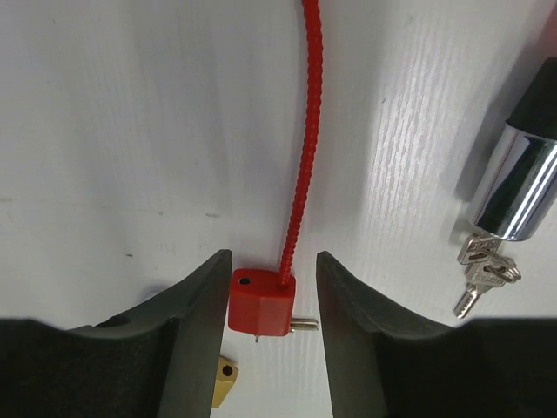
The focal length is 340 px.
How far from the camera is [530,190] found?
11.4cm

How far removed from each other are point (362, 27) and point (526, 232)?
94 mm

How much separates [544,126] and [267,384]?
8.72 inches

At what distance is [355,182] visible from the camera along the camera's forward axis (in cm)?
14.7

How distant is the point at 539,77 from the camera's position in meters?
0.10

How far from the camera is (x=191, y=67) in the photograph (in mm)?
133

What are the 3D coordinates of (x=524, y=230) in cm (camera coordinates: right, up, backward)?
(8.8, -0.6, -12.1)

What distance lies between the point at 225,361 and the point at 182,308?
157mm

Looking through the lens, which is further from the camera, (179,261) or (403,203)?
(179,261)

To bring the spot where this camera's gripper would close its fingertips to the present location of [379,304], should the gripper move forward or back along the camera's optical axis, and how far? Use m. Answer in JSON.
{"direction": "back", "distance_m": 0.062}

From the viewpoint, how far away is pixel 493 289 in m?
0.17

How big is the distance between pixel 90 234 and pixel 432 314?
0.20 meters

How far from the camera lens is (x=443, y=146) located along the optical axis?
13.3cm

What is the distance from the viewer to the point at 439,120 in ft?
0.42

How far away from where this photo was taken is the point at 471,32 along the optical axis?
0.11 m

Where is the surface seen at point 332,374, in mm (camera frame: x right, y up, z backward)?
(16, -51, -107)

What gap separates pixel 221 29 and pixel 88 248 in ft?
0.48

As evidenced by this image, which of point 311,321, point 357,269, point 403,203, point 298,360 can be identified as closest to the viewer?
point 403,203

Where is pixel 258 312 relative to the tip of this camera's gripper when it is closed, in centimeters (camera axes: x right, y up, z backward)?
(-0.8, -3.1, -2.2)

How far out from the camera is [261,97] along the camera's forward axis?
0.14 metres

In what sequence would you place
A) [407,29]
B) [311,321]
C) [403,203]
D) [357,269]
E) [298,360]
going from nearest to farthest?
[407,29] < [403,203] < [357,269] < [311,321] < [298,360]

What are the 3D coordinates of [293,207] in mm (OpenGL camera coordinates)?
(6, 3, -153)

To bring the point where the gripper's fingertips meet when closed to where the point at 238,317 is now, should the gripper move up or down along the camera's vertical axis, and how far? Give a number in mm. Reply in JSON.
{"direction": "down", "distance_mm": 35}

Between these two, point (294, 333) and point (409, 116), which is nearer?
point (409, 116)

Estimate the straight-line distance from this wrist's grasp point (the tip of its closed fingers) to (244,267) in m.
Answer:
0.04

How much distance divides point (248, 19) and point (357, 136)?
0.195ft

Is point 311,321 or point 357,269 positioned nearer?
point 357,269
